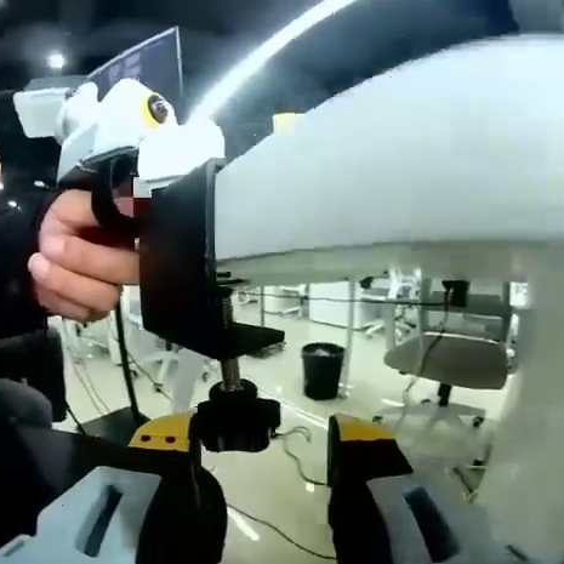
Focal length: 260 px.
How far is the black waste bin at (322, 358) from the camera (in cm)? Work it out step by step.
Real size ≈ 20.8 cm
Edge pixels: (303, 371), (341, 371)
Size in pixels = 341 − 303 = 38 px
Distance = focal length × real size / size in pixels = 260 × 20.8 / 38 = 142.3 cm
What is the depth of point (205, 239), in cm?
6.3
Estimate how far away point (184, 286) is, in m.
0.072
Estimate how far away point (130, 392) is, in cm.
87.4
